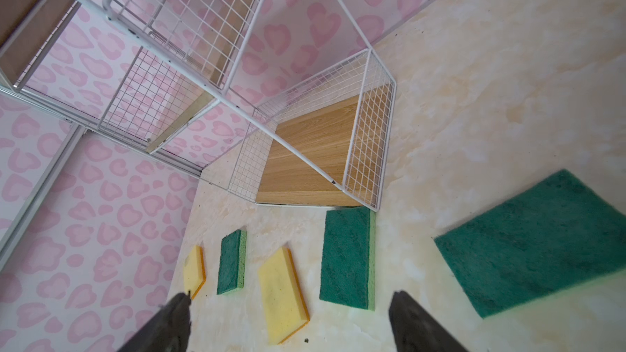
- Straight-line distance, gripper fingertips to the dark green sponge seen at (547, 241)?
(a) 0.479 m
(b) 0.220 m
(c) 0.325 m
(d) 0.707 m
- b
